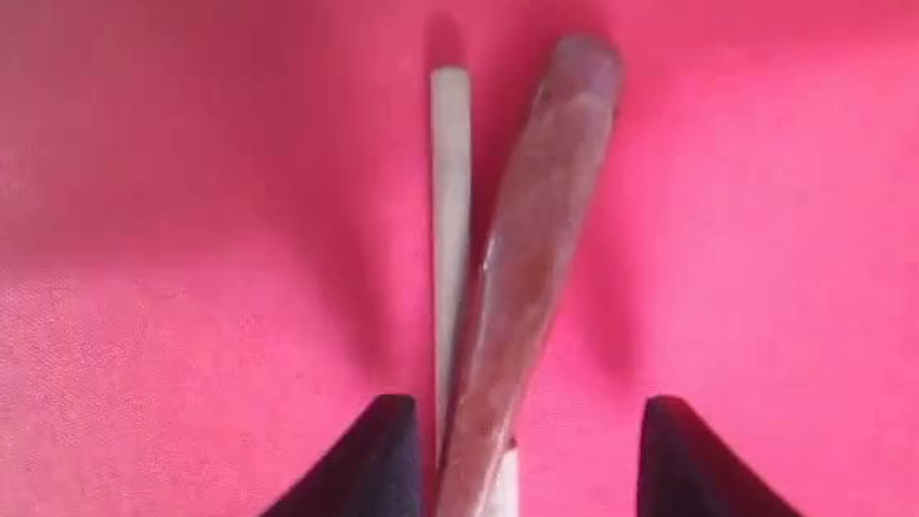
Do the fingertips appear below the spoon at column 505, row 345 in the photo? Yes
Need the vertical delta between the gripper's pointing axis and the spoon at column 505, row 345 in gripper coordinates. Up by 1.1 cm
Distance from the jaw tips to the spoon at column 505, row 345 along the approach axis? 1.0 cm
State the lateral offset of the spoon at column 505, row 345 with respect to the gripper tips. Left by 0.3 cm
